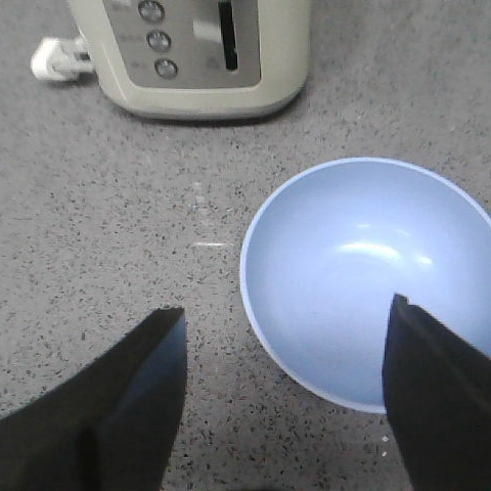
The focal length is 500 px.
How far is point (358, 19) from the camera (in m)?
0.426
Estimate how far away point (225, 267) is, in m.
0.309
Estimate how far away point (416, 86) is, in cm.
38.5
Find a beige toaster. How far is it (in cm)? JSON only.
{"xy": [195, 52], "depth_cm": 30.0}
